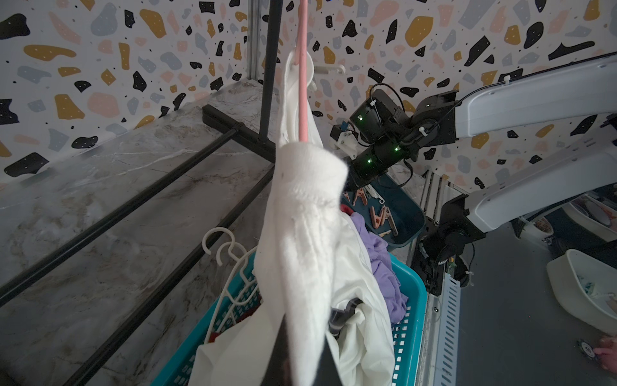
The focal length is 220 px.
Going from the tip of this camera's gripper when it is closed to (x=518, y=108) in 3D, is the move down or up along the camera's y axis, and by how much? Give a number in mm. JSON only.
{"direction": "up", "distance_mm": 170}

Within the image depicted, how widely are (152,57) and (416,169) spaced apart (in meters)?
0.82

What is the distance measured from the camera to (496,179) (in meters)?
0.67

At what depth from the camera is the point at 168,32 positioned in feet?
1.73

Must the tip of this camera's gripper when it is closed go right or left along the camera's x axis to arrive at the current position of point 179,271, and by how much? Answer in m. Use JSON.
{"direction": "left", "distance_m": 0.216}

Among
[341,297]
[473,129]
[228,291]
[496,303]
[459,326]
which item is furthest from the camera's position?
[496,303]

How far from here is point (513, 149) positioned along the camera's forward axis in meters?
0.60

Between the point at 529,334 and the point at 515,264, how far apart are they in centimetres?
18.0

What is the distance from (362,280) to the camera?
0.26 m

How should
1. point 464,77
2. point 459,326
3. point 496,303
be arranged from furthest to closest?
point 464,77, point 496,303, point 459,326

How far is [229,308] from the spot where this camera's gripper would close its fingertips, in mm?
223

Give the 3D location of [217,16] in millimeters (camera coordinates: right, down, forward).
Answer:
(-251, -496, 622)

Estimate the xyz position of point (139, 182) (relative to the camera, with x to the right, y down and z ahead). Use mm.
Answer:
(-351, -38, 461)

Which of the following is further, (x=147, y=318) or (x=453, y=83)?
(x=453, y=83)

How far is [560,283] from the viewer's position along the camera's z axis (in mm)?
547

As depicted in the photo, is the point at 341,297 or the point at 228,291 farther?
the point at 228,291

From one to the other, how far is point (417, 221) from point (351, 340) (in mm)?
384

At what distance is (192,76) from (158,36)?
0.428 ft

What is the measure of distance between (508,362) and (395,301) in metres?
0.31

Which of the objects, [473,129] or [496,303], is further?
[496,303]

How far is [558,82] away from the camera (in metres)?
0.27

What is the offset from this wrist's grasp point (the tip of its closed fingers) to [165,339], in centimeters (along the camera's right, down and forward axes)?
(-20.8, 14.3, 22.8)

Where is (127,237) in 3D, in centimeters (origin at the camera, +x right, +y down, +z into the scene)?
(-32.1, 6.1, 39.2)

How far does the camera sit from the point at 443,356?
16.03 inches

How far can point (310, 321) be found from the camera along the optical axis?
6.2 centimetres

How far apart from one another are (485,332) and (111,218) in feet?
2.53

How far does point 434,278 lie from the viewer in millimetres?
487
